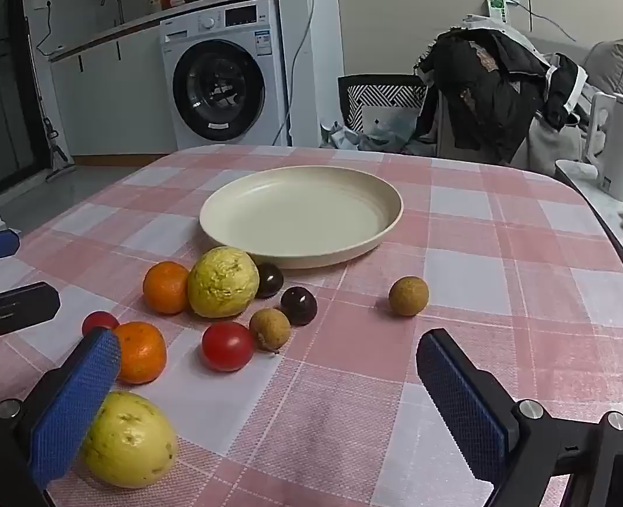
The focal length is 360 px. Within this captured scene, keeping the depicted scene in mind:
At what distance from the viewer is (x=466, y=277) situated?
26.6 centimetres

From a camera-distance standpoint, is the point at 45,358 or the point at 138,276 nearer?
the point at 45,358

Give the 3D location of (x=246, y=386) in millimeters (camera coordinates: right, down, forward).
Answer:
(-35, 76, 193)

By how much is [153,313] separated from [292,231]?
0.488 feet

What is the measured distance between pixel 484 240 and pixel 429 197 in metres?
0.10

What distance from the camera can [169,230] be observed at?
36.0 centimetres

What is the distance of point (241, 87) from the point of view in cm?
149.4

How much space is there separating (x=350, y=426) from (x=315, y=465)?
0.03 m

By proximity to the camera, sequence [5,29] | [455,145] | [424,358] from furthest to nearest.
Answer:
[5,29], [455,145], [424,358]

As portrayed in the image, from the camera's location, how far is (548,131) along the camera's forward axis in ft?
3.04

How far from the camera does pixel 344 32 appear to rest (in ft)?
5.50

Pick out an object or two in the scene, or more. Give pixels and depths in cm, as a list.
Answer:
- cream plate [300, 215]: 36.1 cm
- small brown round fruit [270, 328]: 20.6 cm
- large yellow-green fruit [223, 281]: 21.9 cm
- orange [166, 287]: 22.8 cm
- red tomato [227, 345]: 19.2 cm
- table [516, 297]: 24.0 cm

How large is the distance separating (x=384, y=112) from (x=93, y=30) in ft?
7.21

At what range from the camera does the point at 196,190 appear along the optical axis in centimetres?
45.5

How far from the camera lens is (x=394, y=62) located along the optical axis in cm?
170.0

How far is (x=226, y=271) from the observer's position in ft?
0.73

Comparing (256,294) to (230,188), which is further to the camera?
(230,188)

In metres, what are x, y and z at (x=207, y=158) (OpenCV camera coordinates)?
(-0.177, -0.164, 0.585)
